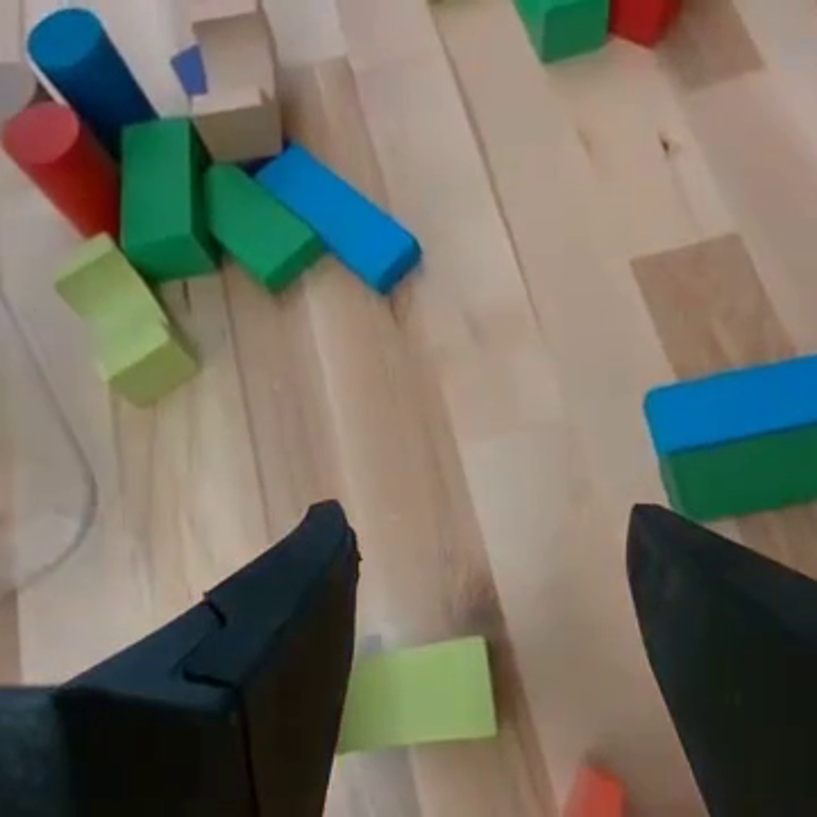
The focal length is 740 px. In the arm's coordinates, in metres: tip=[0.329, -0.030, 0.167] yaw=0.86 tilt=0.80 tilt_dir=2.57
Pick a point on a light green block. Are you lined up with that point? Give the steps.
Light green block: pixel (420, 691)
Where the gripper would land if lowered straight down: (523, 667)
Gap right in the picture ≈ -0.033 m
Gap up in the picture ≈ -0.009 m
Picture right, in the arm's axes = (cos(yaw), sin(yaw)) = (cos(0.86), sin(0.86)) = (0.652, 0.758)
Picture up, in the arm's axes = (-sin(yaw), cos(yaw)) = (-0.758, 0.652)
Move = gap right × picture right + gap up × picture up = -0.033 × (0.652, 0.758) + (-0.009) × (-0.758, 0.652) = (-0.015, -0.031) m
Goal = tip + move = (0.329, -0.030) + (-0.015, -0.031) = (0.314, -0.061) m
Distance to move = √((-0.015)² + (-0.031)²) = 0.034 m
Lined up (within 0.02 m)? 0.034 ≥ 0.02, so no
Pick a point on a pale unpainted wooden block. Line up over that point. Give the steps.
Pale unpainted wooden block: pixel (239, 114)
Where the gripper would land if lowered straight down: (523, 667)
Gap right in the picture ≈ -0.099 m
Gap up in the picture ≈ 0.204 m
Picture right, in the arm's axes = (cos(yaw), sin(yaw)) = (cos(0.86), sin(0.86)) = (0.652, 0.758)
Picture up, in the arm's axes = (-sin(yaw), cos(yaw)) = (-0.758, 0.652)
Move = gap right × picture right + gap up × picture up = -0.099 × (0.652, 0.758) + 0.204 × (-0.758, 0.652) = (-0.219, 0.058) m
Goal = tip + move = (0.329, -0.030) + (-0.219, 0.058) = (0.110, 0.028) m
Distance to move = √((-0.219)² + 0.058²) = 0.227 m
Lined up before the move (within 0.02 m)? 0.227 ≥ 0.02, so no
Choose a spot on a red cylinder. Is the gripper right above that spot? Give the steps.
Red cylinder: pixel (51, 146)
Where the gripper would land if lowered straight down: (523, 667)
Gap right in the picture ≈ -0.162 m
Gap up in the picture ≈ 0.177 m
Picture right, in the arm's axes = (cos(yaw), sin(yaw)) = (cos(0.86), sin(0.86)) = (0.652, 0.758)
Picture up, in the arm's axes = (-sin(yaw), cos(yaw)) = (-0.758, 0.652)
Move = gap right × picture right + gap up × picture up = -0.162 × (0.652, 0.758) + 0.177 × (-0.758, 0.652) = (-0.240, -0.007) m
Goal = tip + move = (0.329, -0.030) + (-0.240, -0.007) = (0.089, -0.037) m
Distance to move = √((-0.240)² + (-0.007)²) = 0.240 m
Lined up (within 0.02 m)? 0.240 ≥ 0.02, so no
